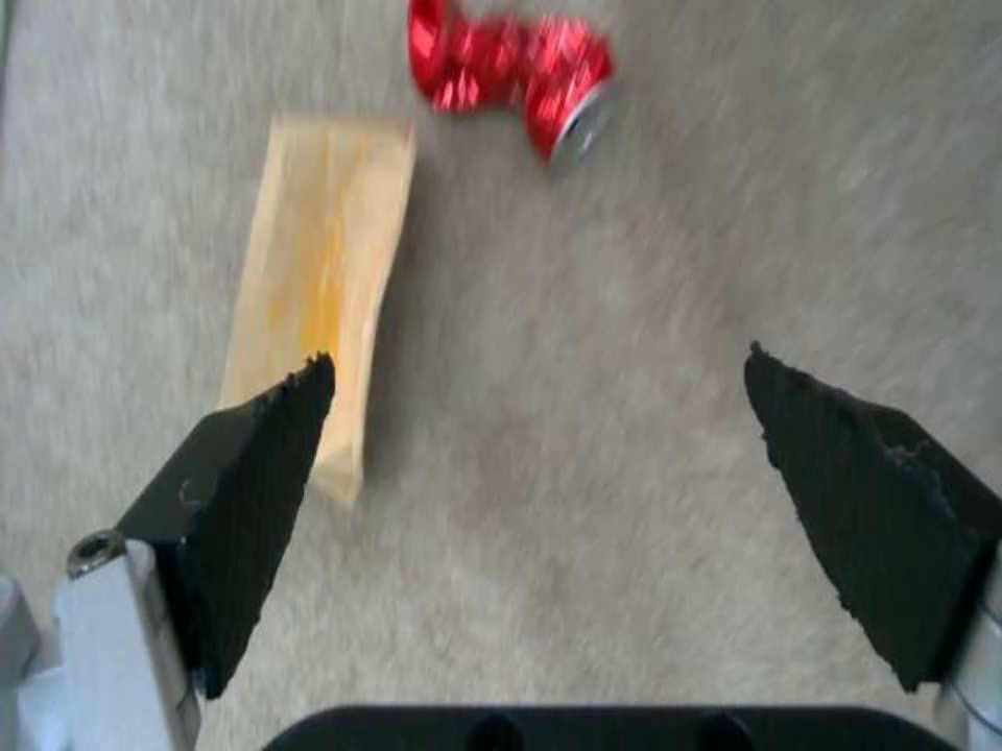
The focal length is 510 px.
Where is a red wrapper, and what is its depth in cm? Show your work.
Position in the image: (548, 69)
Edge pixels: (412, 67), (606, 97)
Size in the image = √((606 − 412)² + (97 − 67)²) = 196 px
Actual size ≈ 11.3 cm
Distance from the camera = focal length × actual size ÷ size in the image = 510 × 11.3 ÷ 196 = 29.4 cm
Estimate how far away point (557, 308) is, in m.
0.312
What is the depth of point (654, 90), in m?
0.313
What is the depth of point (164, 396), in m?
0.355
